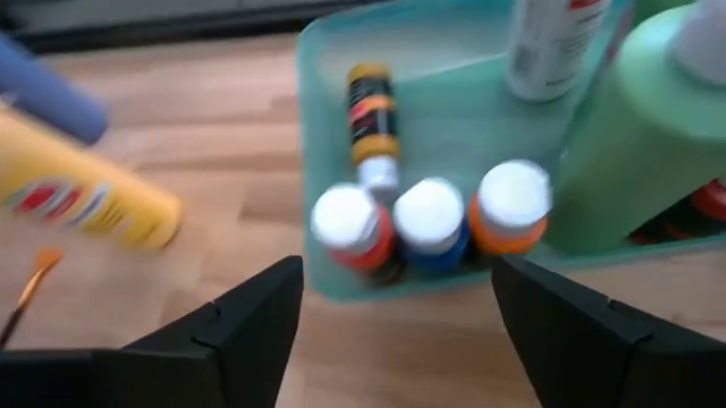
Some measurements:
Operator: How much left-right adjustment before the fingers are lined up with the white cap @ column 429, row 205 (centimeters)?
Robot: Close to 1.3 cm right.
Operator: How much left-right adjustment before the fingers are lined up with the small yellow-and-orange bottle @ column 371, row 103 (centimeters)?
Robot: Close to 1.0 cm left.
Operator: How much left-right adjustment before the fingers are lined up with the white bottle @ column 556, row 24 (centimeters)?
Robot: Close to 9.0 cm right.
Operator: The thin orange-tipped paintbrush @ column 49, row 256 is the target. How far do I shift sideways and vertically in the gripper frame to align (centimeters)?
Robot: You'd move 28.1 cm left and 9.4 cm down.
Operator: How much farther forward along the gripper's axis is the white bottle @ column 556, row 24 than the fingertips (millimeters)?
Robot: Around 123 mm to go.
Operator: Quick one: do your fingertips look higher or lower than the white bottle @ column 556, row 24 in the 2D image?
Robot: The fingertips are lower in the 2D image.
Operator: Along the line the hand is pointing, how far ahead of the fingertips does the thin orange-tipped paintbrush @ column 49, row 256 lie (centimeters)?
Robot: 17.4 cm along the approach axis.
